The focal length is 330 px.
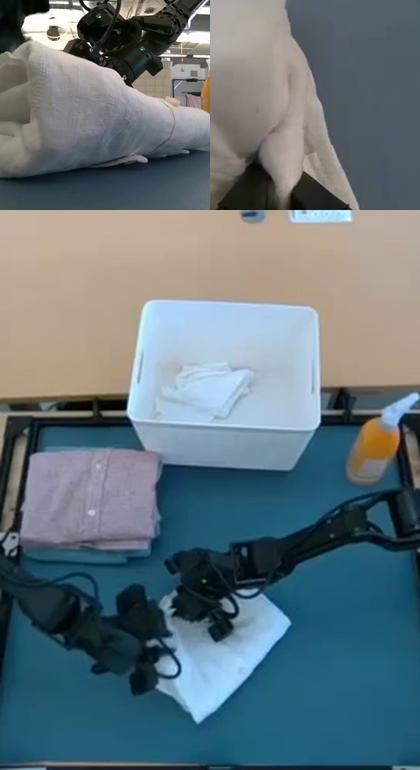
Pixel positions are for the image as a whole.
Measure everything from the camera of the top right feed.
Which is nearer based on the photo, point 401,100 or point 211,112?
point 211,112

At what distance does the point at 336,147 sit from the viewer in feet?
0.42

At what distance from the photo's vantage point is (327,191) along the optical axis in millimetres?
85

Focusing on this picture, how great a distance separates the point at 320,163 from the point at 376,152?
3.0 centimetres

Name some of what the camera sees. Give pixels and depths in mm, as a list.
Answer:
- white cloth (274, 160): 96 mm

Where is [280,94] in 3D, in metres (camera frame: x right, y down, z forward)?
(-0.012, -0.003, 0.106)

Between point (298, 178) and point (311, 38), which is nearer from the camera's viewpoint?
point (298, 178)

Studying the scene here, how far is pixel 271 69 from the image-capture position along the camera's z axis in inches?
4.07

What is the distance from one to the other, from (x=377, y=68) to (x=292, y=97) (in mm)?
53

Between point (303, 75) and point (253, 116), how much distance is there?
29 mm

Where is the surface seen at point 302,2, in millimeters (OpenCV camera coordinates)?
(-6, -45, 149)

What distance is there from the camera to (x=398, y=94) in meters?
0.15

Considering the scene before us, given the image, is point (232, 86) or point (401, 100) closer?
point (232, 86)

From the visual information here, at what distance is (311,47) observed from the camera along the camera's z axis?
0.465 feet

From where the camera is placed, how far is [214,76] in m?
0.10

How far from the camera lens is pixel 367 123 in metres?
0.14

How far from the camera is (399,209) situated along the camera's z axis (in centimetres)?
12.9

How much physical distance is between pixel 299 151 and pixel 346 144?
3.2 cm
